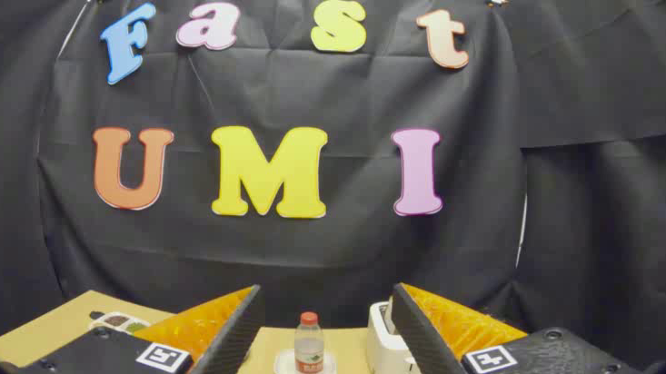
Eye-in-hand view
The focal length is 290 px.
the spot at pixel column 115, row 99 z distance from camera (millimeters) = 762
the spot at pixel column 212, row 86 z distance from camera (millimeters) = 799
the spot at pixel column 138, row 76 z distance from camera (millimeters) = 768
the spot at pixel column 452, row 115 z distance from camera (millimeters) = 848
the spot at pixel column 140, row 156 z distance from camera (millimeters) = 786
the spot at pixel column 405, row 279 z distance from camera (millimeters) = 876
